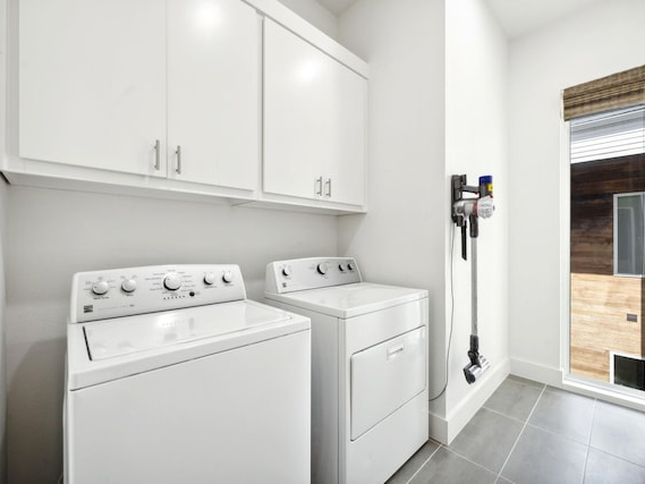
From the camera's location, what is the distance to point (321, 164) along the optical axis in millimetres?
1659

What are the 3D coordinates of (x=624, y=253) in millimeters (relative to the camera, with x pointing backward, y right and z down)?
(-1975, 2077, 78)

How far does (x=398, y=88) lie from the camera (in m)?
1.79

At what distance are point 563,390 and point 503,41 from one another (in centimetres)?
273

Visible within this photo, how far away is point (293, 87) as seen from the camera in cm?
151

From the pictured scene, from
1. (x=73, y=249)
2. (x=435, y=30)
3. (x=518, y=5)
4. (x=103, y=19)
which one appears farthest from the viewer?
(x=518, y=5)

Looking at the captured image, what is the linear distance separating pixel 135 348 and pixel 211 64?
3.62 ft

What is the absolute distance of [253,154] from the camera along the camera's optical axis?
4.47 feet

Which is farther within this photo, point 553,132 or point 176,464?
point 553,132

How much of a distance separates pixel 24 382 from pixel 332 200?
1.52 meters

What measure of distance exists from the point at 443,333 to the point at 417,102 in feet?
4.32

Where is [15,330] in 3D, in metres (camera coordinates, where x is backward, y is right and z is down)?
(-1.10, -1.11, 0.32)

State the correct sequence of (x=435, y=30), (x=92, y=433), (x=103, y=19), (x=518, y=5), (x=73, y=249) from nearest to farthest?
(x=92, y=433)
(x=103, y=19)
(x=73, y=249)
(x=435, y=30)
(x=518, y=5)

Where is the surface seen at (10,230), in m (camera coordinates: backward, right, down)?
(-1.08, -1.11, -0.04)

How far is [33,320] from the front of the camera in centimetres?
113

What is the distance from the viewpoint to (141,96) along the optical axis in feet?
3.48

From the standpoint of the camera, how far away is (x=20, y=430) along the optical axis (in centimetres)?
111

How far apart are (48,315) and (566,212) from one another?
124 inches

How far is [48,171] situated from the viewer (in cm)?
93

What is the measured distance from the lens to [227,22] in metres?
1.26

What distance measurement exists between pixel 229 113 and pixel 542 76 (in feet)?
8.04

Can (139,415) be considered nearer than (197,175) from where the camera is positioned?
Yes

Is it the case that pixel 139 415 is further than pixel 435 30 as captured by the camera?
No
